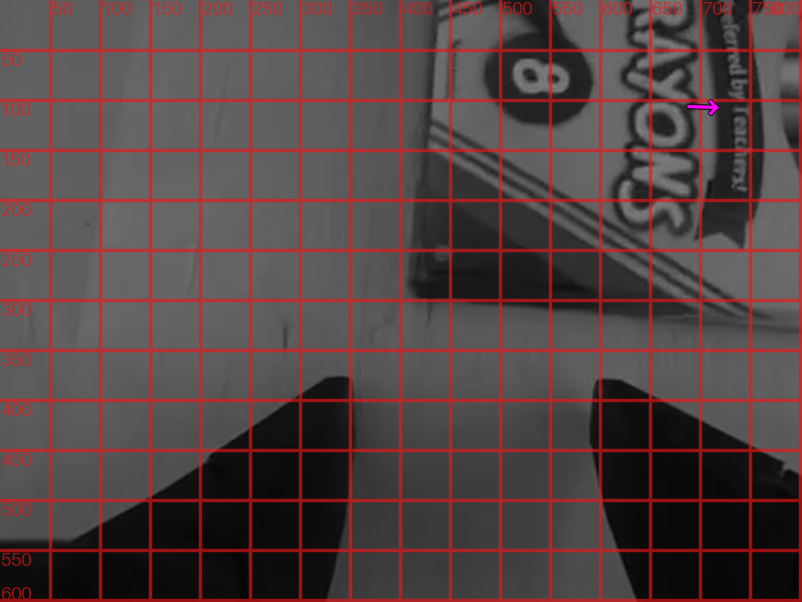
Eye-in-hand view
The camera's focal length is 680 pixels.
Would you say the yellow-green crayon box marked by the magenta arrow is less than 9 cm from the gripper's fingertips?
yes

